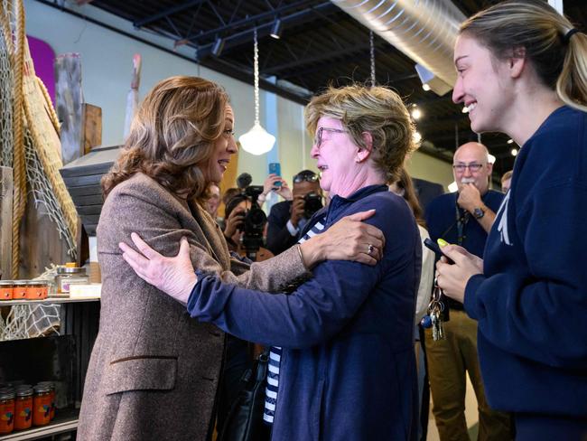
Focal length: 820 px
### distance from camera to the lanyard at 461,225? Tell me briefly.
It's roughly 4.74 meters from the lens.

